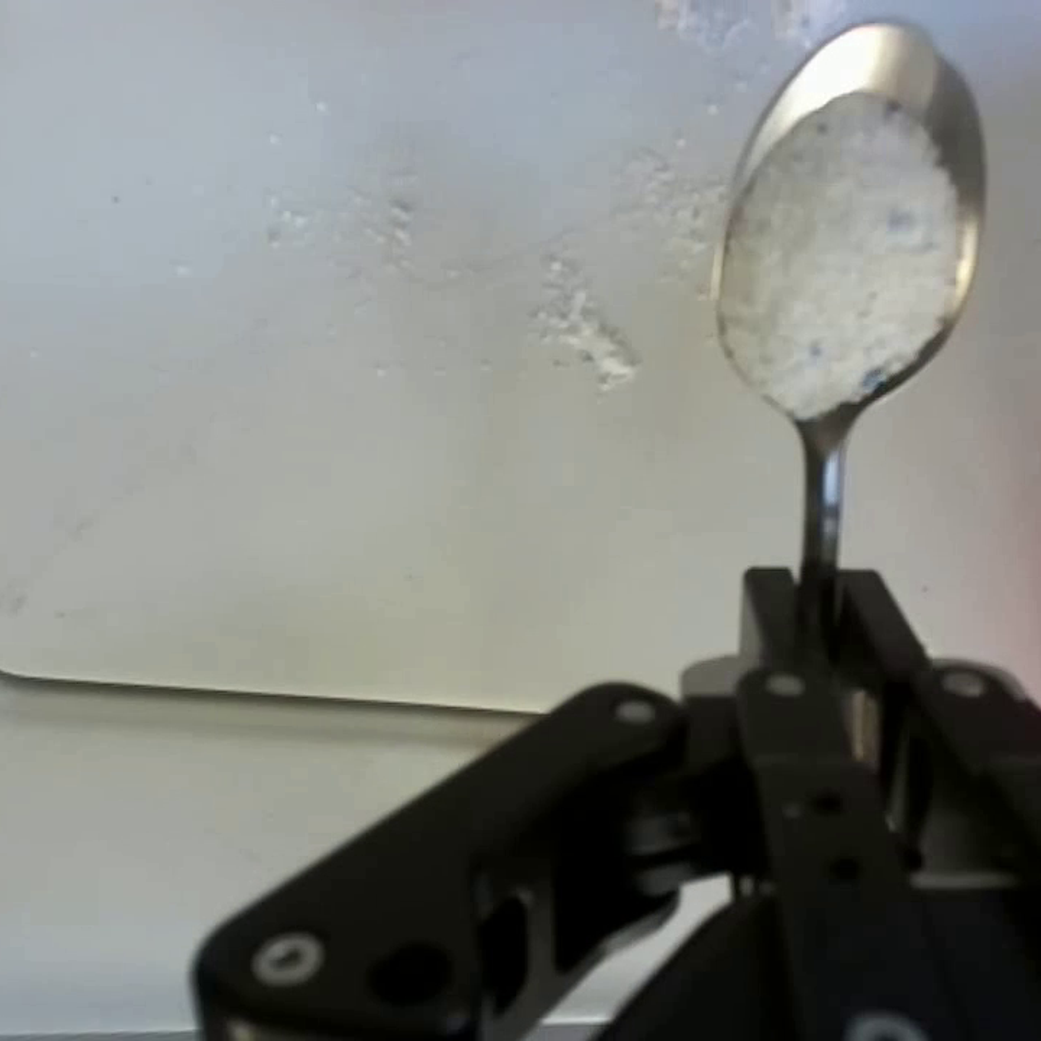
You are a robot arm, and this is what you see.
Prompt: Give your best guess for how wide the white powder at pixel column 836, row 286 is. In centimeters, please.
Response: 4.2

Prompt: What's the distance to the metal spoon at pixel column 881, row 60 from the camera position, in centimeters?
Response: 14.7

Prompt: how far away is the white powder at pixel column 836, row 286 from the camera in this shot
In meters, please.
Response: 0.157

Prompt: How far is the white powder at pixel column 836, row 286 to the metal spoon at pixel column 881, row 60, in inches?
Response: 1.2

